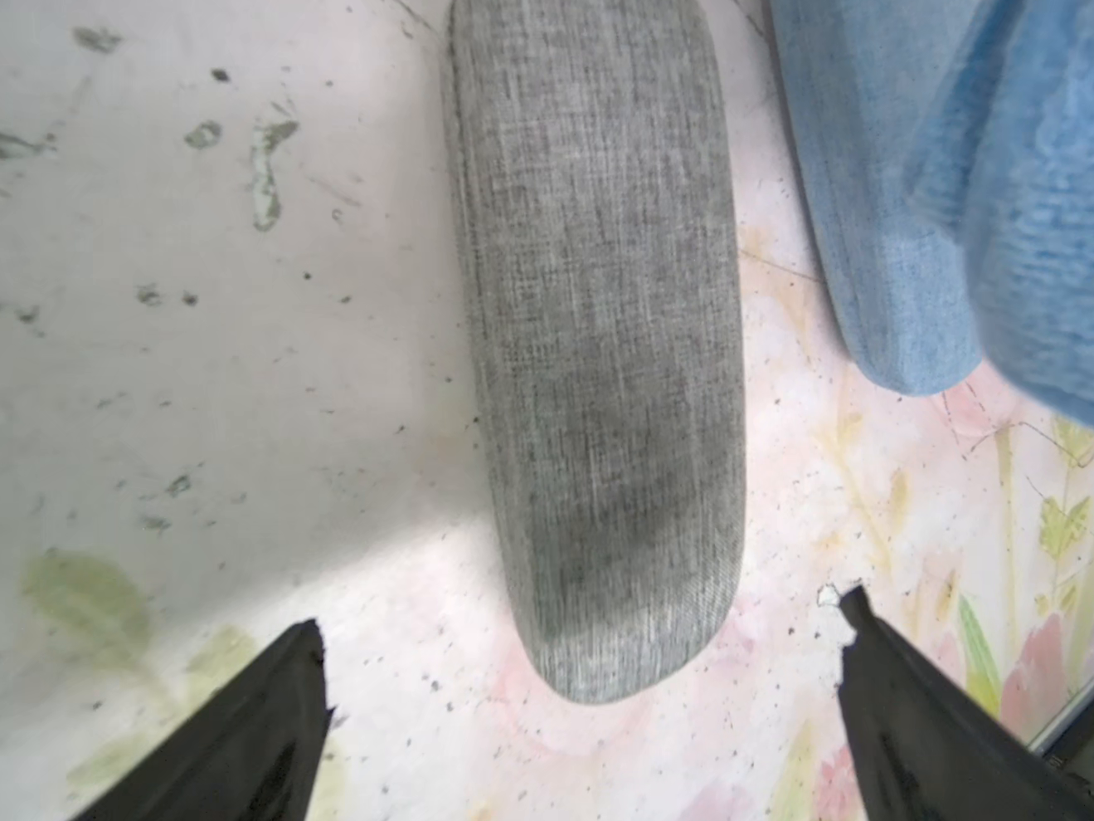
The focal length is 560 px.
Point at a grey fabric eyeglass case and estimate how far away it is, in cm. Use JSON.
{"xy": [589, 145], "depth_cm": 10.7}
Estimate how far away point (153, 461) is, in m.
0.107
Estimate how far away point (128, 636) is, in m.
0.107
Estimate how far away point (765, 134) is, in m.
0.170
